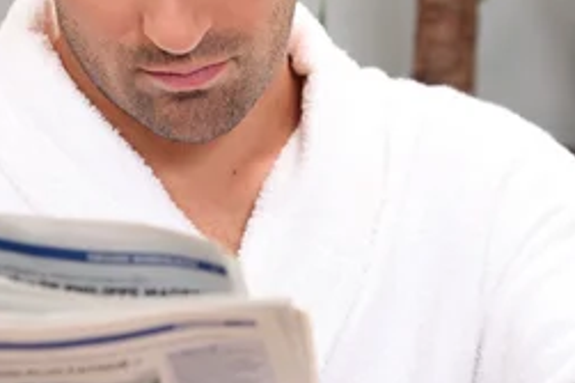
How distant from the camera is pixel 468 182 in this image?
1560 mm

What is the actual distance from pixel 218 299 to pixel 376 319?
68 centimetres

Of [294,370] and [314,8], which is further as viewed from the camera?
[314,8]

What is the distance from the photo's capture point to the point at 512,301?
4.94 feet

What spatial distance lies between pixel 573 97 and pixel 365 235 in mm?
986

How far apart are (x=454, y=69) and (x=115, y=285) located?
142 centimetres

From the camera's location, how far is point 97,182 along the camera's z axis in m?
1.44

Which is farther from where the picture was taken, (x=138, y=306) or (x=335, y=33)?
(x=335, y=33)

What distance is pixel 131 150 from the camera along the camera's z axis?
145cm

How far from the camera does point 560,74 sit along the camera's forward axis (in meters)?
2.40

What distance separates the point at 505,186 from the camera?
61.8 inches

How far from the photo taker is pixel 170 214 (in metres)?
1.43

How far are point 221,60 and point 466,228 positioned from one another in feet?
1.00

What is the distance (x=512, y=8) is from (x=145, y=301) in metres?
1.64

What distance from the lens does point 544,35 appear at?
2.40 m

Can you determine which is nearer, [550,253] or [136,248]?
[136,248]

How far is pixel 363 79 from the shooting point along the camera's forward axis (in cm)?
157

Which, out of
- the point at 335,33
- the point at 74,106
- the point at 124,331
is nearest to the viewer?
the point at 124,331

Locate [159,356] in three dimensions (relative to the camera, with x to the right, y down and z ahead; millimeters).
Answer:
(-55, 71, 837)

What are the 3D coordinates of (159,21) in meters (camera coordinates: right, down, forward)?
(-0.08, -0.11, 1.28)

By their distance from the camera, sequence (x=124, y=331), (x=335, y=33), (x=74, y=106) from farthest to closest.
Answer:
(x=335, y=33), (x=74, y=106), (x=124, y=331)

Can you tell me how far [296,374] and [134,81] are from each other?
0.51m

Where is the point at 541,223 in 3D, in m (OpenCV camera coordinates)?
(0.20, 0.03, 1.54)
